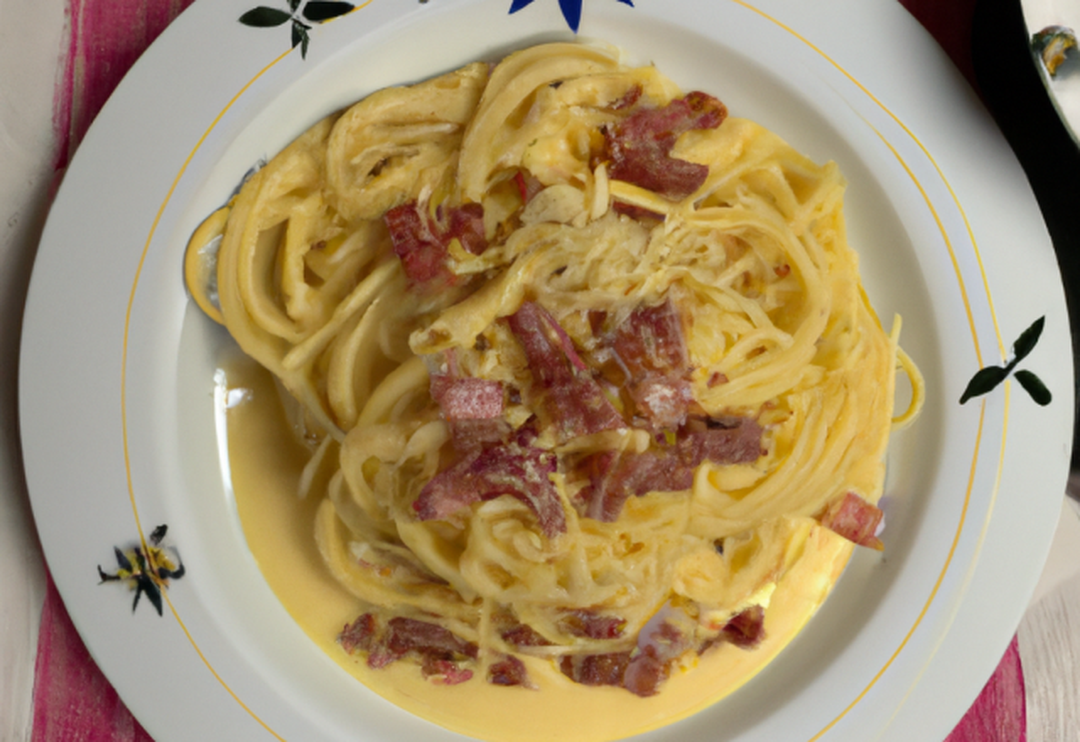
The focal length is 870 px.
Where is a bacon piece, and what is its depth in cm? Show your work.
Position in the image: (665, 466)
Edge pixels: (586, 494), (763, 430)
Span in the image = √((763 - 586)² + (494 - 430)²) = 188 px
Physical span ≈ 4.6 cm
Distance = focal length × physical span / span in the image = 870 × 4.6 / 188 = 21.3 cm
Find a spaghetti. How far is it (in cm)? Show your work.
Position in the image: (562, 363)
Edge pixels: (274, 161), (831, 555)
Span in the image = √((831 - 274)² + (555 - 161)²) = 682 px
Physical span ≈ 17.3 cm
Distance = focal length × physical span / span in the image = 870 × 17.3 / 682 = 22.1 cm
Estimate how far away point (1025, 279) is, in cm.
24.0
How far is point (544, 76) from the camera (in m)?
0.22
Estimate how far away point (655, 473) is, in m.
0.21
